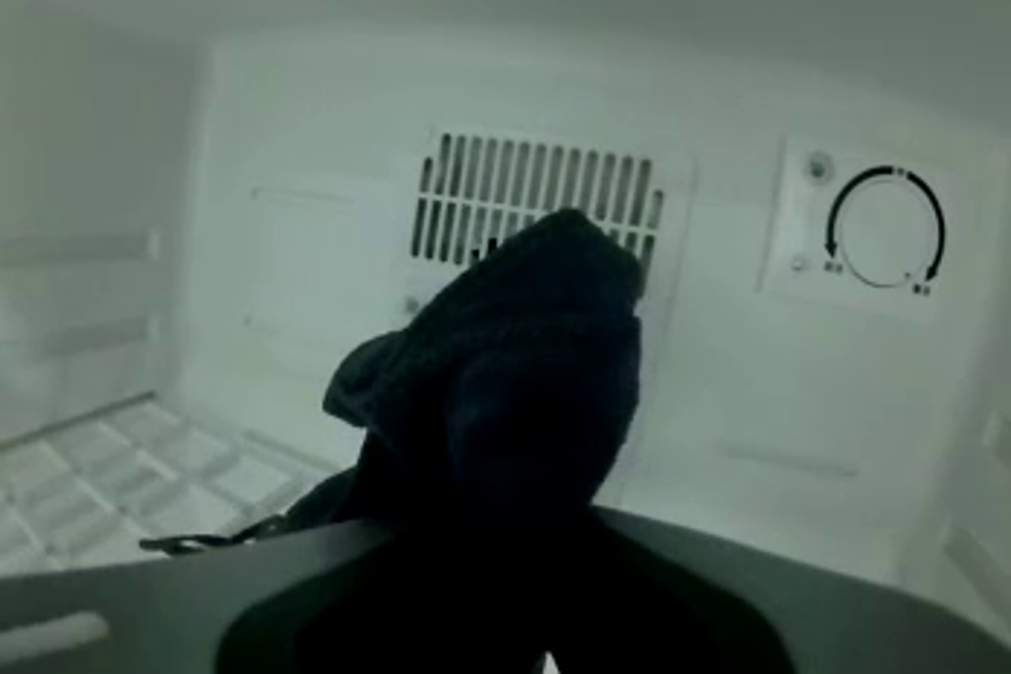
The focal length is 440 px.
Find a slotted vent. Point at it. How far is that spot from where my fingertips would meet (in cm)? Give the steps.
Where the fingertips would meet: pixel (493, 494), depth: about 10.7 cm
Slotted vent: pixel (489, 190), depth: about 15.0 cm
Forward = object depth - fingertip depth = 15.0 - 10.7 = 4.3 cm
Right of the fingertips: about -0.4 cm
Down from the fingertips: about -8.7 cm
Straight-line distance = sqrt(forward^2 + right^2 + down^2) = sqrt(4.3^2 + (-0.4)^2 + (-8.7)^2) = 9.7 cm
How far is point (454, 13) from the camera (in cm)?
13.4
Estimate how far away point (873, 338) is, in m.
0.124
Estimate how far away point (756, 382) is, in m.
0.136
